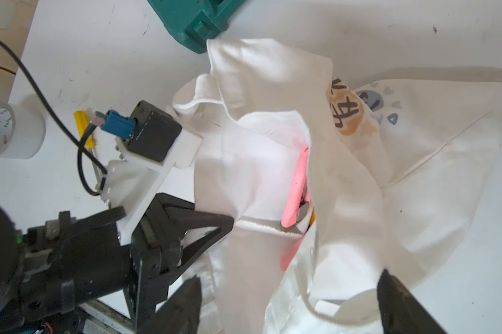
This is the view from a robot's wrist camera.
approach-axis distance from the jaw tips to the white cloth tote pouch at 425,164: 16.0 cm
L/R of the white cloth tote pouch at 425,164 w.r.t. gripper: right
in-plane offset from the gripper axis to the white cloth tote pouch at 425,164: 14.0 cm right, then 3.6 cm down
